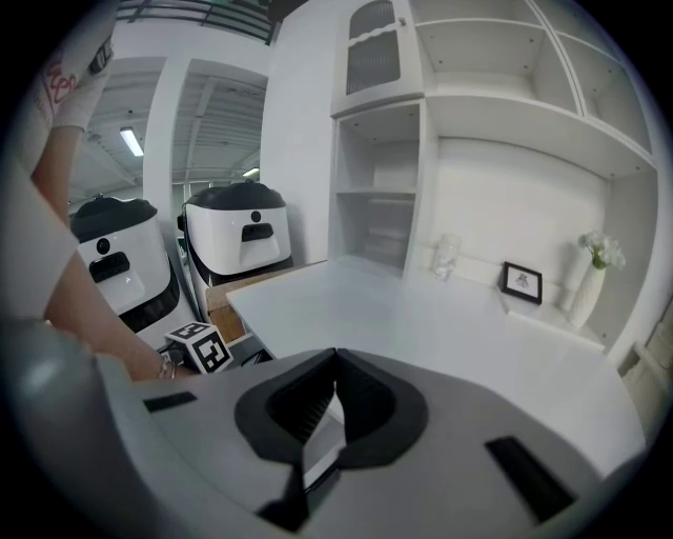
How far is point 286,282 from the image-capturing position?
1.320 ft

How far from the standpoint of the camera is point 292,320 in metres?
0.27

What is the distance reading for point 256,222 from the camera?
2.242 feet

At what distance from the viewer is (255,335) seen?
0.23 m

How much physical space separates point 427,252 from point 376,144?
493 mm

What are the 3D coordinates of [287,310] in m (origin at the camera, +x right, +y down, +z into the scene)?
(-0.102, 0.078, 0.299)

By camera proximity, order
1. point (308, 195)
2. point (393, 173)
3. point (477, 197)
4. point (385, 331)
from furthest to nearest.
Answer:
point (308, 195), point (393, 173), point (477, 197), point (385, 331)

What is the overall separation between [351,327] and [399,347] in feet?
0.28

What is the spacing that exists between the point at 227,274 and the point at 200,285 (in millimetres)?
218

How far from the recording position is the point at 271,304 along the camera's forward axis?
1.020 ft

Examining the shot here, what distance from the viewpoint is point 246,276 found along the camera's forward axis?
705mm

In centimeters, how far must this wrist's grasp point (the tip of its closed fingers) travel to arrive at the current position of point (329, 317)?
18.4

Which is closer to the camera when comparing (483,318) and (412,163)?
(483,318)

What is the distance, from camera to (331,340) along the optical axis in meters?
0.24

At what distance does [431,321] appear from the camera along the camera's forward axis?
0.921ft

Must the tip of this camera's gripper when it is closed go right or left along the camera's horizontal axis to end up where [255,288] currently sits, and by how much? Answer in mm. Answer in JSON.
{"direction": "left", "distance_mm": 201}

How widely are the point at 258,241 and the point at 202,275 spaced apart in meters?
0.32

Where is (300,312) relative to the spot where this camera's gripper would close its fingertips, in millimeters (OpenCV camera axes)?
(-69, 28, 190)

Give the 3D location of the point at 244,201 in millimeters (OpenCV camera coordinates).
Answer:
(-427, -310, 616)

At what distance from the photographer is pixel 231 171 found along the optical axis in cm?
403.5

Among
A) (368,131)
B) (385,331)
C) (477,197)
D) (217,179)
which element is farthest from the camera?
(217,179)

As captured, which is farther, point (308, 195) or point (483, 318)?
point (308, 195)

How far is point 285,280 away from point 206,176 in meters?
6.31

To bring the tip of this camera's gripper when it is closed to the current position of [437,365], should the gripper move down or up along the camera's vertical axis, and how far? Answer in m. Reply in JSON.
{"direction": "down", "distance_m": 0.087}

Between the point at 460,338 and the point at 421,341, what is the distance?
3.27 inches

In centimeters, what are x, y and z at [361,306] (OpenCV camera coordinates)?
(4.5, 7.6, 32.3)

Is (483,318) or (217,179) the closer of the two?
(483,318)
